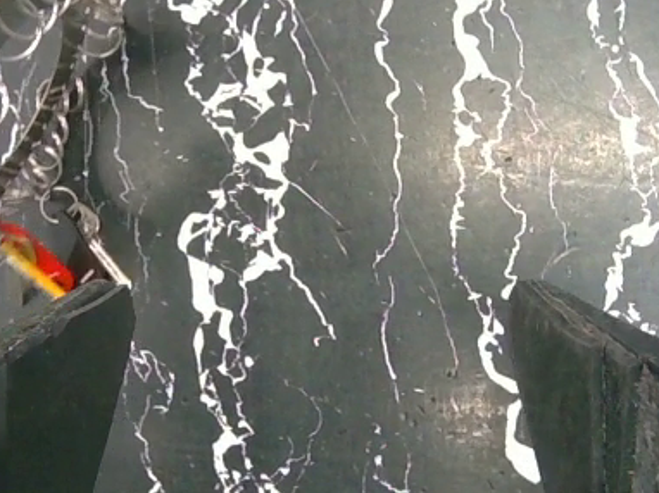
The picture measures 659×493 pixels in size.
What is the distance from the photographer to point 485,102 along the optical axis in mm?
285

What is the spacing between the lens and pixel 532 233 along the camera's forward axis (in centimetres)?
28.0

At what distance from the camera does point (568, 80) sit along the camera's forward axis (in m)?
0.275

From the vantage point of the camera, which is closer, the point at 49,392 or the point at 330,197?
the point at 49,392

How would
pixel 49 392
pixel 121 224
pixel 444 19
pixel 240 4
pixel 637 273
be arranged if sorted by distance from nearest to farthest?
pixel 49 392 < pixel 637 273 < pixel 444 19 < pixel 240 4 < pixel 121 224

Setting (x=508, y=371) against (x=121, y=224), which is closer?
(x=508, y=371)

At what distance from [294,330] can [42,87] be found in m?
0.184

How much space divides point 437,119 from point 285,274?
0.097 meters

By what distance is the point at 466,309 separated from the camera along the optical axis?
0.948 ft

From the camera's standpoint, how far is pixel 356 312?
0.303 meters

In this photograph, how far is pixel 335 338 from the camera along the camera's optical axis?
0.306m

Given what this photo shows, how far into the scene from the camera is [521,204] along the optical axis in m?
0.281

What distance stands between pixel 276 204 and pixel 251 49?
0.245ft

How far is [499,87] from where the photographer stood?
0.928 ft

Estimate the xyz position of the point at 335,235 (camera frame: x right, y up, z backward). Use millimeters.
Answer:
(3, 5, -305)

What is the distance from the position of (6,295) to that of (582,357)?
328 mm

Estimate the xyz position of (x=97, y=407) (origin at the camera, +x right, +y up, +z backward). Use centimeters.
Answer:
(-4.4, -3.0, -13.0)

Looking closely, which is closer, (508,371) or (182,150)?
(508,371)

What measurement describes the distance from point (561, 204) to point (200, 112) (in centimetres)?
17.0

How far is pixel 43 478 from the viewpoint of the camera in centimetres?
10.4

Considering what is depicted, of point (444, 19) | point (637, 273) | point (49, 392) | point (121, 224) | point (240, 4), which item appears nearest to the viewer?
point (49, 392)

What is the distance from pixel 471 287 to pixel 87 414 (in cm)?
19.5

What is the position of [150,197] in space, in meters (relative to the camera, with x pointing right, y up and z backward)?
(-0.087, 0.024, -0.333)
